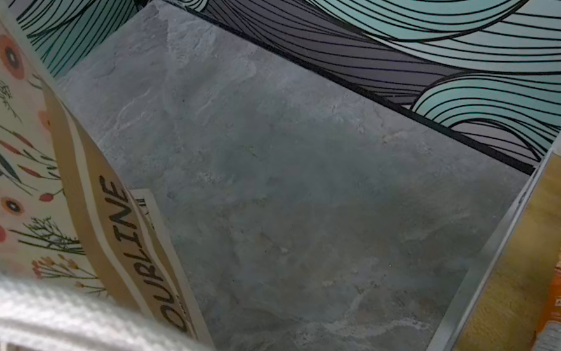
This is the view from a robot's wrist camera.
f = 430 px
1. Between point (390, 125) and point (504, 50), what's closest to the camera? Tell me briefly.
Should be point (504, 50).
2. Between point (289, 202) and point (507, 264), what's closest to the camera? Tell me briefly.
Should be point (507, 264).
3. Between point (268, 99) and point (310, 181), what's closest to the camera? Tell me briefly.
Should be point (310, 181).
4. what's the real distance point (289, 202) to point (504, 50)
No need to be exact. Tell me briefly.
Close to 25 cm.
